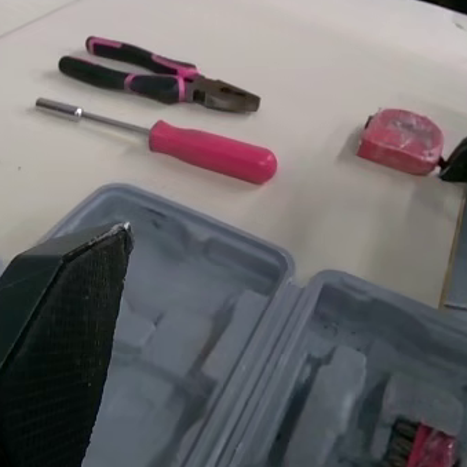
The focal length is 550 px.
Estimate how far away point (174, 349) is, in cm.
24.9
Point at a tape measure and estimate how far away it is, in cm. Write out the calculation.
Pixel: (401, 139)
Endpoints: (364, 127), (441, 153)
Apparent size = sqrt((441 - 364)^2 + (153 - 127)^2) = 81 px
Actual size: about 6.0 cm
Distance = focal length * actual size / apparent size = 550 * 6.0 / 81 = 40.7 cm
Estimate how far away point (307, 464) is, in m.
0.218
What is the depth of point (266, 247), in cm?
28.9
